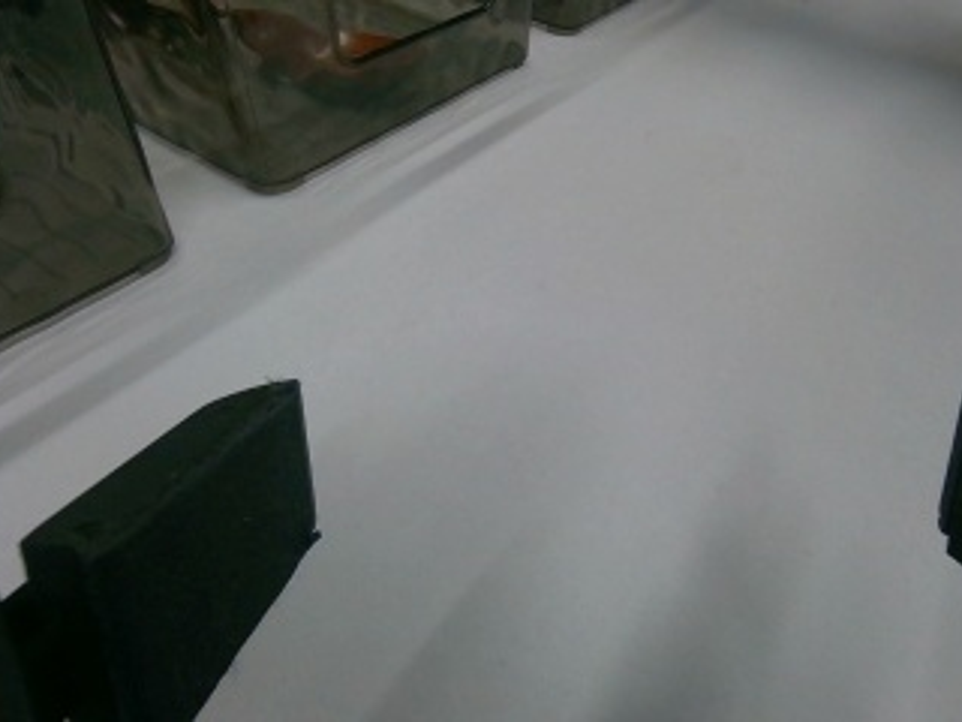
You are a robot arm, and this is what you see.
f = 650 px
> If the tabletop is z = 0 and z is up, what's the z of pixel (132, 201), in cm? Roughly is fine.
2 cm.
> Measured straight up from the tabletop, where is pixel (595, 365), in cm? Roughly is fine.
0 cm.
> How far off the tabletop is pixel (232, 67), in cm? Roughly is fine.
4 cm.
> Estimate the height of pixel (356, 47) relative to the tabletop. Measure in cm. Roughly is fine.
4 cm.
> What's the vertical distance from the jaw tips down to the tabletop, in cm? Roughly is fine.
5 cm.
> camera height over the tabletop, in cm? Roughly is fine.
13 cm.
